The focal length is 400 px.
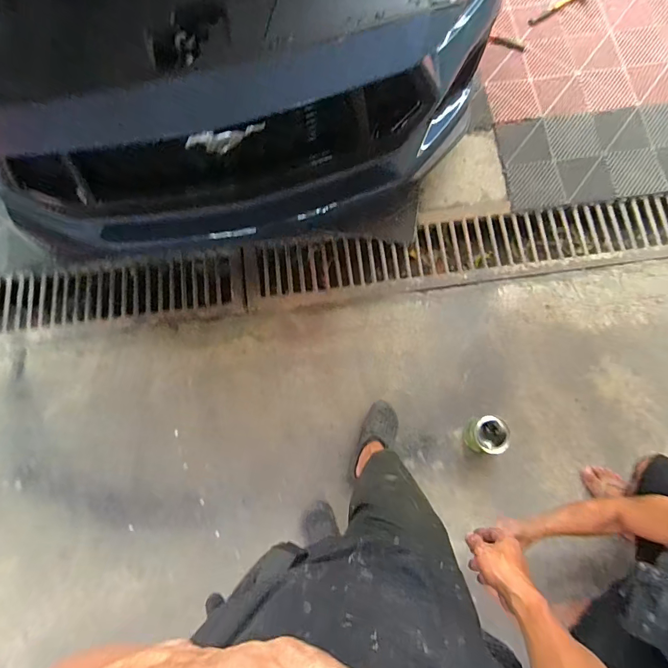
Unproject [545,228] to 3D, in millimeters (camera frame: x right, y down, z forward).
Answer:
(844, -422, 1602)

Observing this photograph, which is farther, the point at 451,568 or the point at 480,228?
the point at 480,228

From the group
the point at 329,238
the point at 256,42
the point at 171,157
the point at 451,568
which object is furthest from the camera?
the point at 329,238

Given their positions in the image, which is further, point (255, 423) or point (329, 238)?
point (329, 238)

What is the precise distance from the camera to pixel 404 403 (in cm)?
139.8

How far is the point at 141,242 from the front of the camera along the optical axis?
157.8 cm

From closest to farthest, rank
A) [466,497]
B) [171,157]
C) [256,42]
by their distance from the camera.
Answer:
[256,42] → [171,157] → [466,497]

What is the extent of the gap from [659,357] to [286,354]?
4.338 ft

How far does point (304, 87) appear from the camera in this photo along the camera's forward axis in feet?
3.111

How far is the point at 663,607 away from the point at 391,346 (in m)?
0.962

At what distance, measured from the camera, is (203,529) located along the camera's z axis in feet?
4.359

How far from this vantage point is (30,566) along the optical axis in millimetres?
1370

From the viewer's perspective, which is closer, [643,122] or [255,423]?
[255,423]

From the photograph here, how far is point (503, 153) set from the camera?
66.65 inches

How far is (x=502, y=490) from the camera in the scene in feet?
4.238

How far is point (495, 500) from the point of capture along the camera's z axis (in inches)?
50.47

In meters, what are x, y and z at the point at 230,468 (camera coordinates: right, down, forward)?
(-0.356, 0.461, 1.376)

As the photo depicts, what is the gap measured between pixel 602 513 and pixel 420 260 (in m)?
1.002

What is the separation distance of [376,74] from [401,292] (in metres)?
0.766

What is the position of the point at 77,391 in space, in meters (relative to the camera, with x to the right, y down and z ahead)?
(-0.928, 0.210, 1.457)

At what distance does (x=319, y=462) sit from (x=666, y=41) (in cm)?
249.9

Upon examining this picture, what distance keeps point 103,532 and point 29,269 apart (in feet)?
3.465

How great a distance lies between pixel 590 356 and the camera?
4.772 feet
